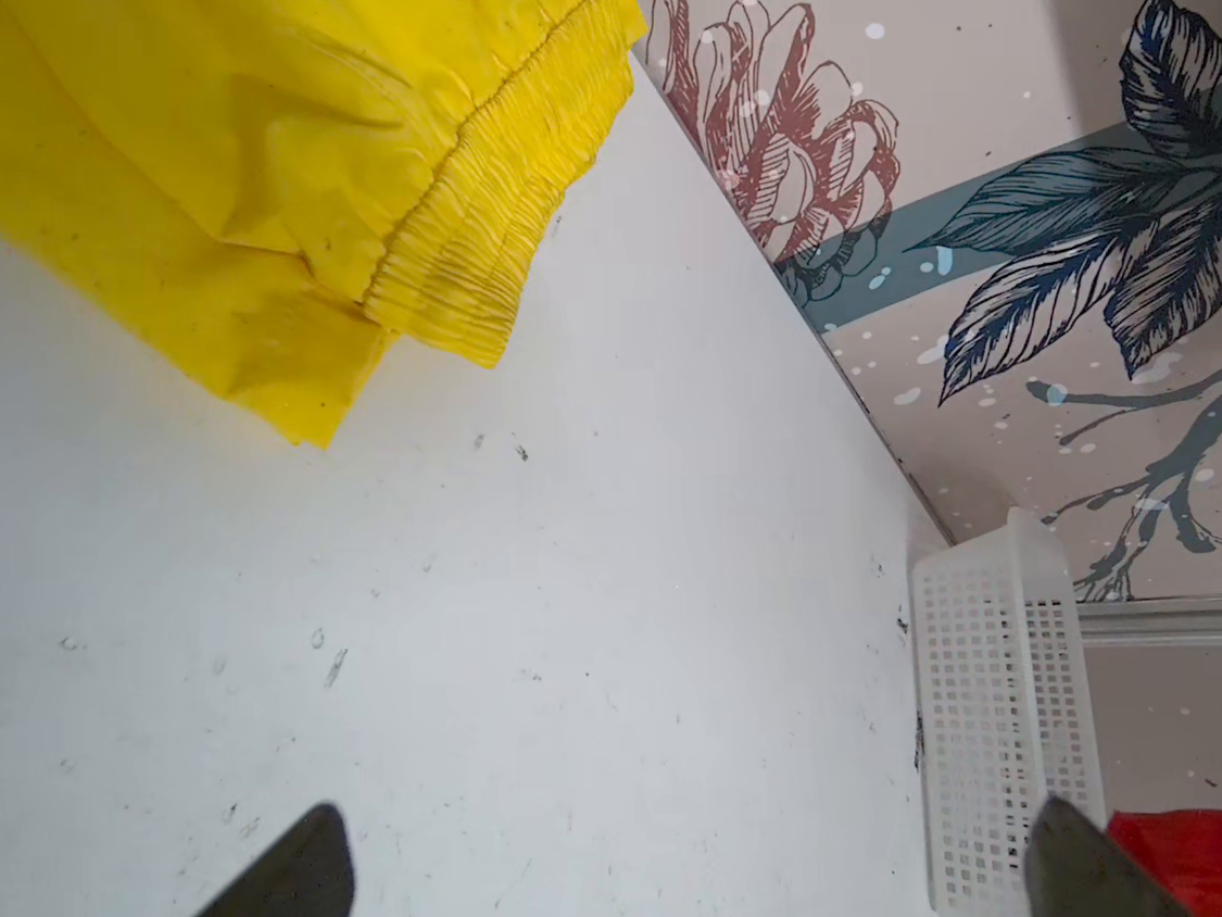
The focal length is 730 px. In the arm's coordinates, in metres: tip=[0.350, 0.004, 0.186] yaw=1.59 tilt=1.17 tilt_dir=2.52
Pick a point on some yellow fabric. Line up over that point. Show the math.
Yellow fabric: at (244, 29)
Spot straight below the gripper: (118, 779)
Error right in the picture ≈ -0.025 m (as if seen from straight overhead; perspective puts the point's pixel right of the landing spot)
Error up in the picture ≈ 0.190 m
Picture right, in the arm's axes = (cos(yaw), sin(yaw)) = (cos(1.59), sin(1.59)) = (-0.019, 1.000)
Picture up, in the arm's axes = (-sin(yaw), cos(yaw)) = (-1.000, -0.019)
Move = error right × picture right + error up × picture up = -0.025 × (-0.019, 1.000) + 0.190 × (-1.000, -0.019) = (-0.190, -0.029) m
New position = tip + move = (0.350, 0.004) + (-0.190, -0.029) = (0.160, -0.025) m
Length of the move = √((-0.190)² + (-0.029)²) = 0.192 m
Lined up already (within 0.02 m)? 0.192 ≥ 0.02, so no
